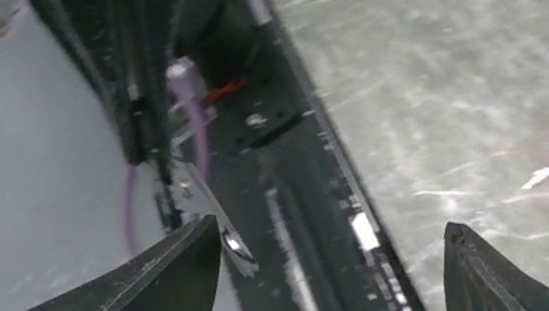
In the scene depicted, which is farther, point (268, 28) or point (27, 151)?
point (27, 151)

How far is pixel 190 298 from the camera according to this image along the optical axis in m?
0.125

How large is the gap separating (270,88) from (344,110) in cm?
7.6

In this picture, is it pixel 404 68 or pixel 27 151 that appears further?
pixel 27 151

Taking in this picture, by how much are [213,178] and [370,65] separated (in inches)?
6.42

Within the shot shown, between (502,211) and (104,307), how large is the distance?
377 millimetres

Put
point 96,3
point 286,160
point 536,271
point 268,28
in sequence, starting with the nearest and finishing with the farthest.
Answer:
point 96,3
point 536,271
point 286,160
point 268,28

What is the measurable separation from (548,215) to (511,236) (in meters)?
0.028

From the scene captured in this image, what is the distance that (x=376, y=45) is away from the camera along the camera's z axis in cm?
53.4

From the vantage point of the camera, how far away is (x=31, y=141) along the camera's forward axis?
694 mm

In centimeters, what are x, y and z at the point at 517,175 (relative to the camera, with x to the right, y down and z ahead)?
(16.9, 1.4, 43.0)

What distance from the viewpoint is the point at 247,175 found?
53.9cm

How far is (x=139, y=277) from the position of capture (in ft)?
0.351

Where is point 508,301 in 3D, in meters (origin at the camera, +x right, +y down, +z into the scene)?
(0.034, 0.021, 0.091)

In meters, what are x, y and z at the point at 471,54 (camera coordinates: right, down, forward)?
(0.154, -0.079, 0.486)

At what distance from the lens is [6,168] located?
0.695m

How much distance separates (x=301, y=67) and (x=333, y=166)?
10.6cm

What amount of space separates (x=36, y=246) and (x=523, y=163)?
1.464 feet

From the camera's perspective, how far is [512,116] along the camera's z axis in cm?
44.9

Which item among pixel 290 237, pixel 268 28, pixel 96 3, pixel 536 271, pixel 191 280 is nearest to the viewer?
pixel 191 280

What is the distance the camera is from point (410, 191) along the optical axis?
1.526 ft

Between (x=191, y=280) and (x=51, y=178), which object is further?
(x=51, y=178)

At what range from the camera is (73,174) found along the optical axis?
25.33 inches
